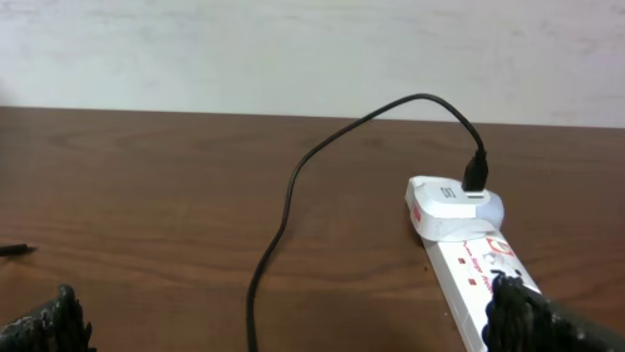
- Which one is deeper in the image, the surface at column 393, row 157 or the white plug at pixel column 451, row 201?
- the surface at column 393, row 157
- Would you say the pale wall at pixel column 255, row 19 or the surface at column 502, row 321 is farther from the camera?
- the pale wall at pixel column 255, row 19
- 600 mm — is the surface at column 329, row 196 closer than that to the camera? (Y/N)
- Y
- Please tell me whether the surface at column 274, row 151 or the surface at column 379, row 103 is farther from the camera.
- the surface at column 379, row 103
- how far away is the surface at column 382, row 20 from the camera in this shot
- about 560 mm
- what depth is the surface at column 616, row 154 at
- about 574 mm
